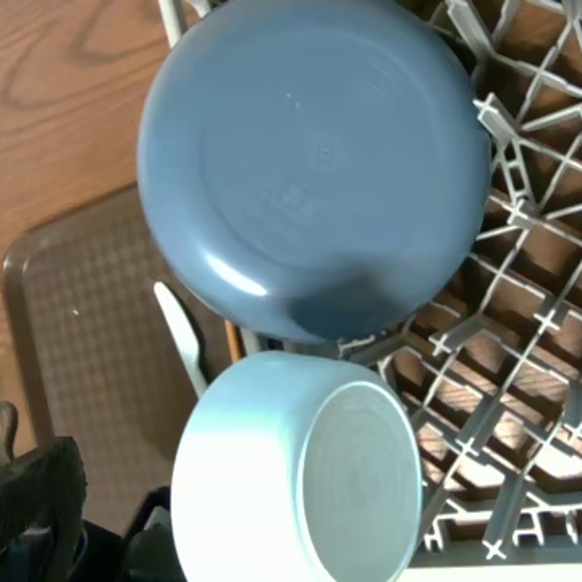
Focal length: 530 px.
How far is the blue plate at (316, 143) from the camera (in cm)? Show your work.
Real size ≈ 17.5 cm
Edge pixels: (139, 171), (489, 171)
Apparent size = 489 − 139 = 350 px
Distance = focal length × real size / apparent size = 530 × 17.5 / 350 = 26.5 cm
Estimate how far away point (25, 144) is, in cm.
51.9
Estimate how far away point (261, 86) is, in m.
0.25
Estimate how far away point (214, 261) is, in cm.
25.6
